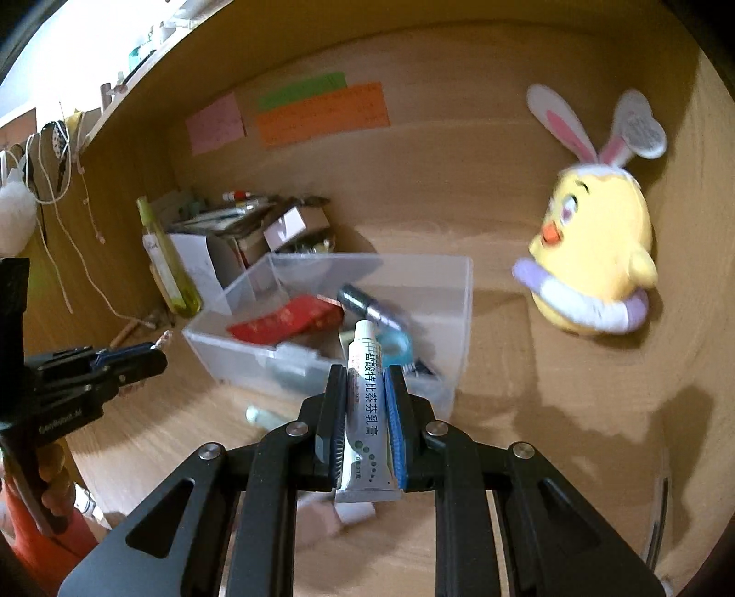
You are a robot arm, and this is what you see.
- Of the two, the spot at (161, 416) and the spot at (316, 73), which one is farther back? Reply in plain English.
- From the camera's viewpoint, the farther of the spot at (161, 416) and the spot at (316, 73) is the spot at (316, 73).
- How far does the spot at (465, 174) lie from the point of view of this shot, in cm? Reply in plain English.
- The spot at (465, 174) lies at roughly 32.2 centimetres from the camera.
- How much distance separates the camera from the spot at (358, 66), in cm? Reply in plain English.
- From where the picture was taken, the spot at (358, 66) is about 27.4 centimetres away.
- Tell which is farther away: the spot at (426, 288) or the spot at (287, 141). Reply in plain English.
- From the camera's viewpoint, the farther of the spot at (426, 288) and the spot at (287, 141) is the spot at (287, 141).
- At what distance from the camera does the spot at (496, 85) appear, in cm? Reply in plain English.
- The distance from the camera to the spot at (496, 85) is 23.5 centimetres.
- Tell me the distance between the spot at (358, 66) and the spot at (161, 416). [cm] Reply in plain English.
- A straight line from the spot at (358, 66) to the spot at (161, 416) would be 50.0 centimetres long.
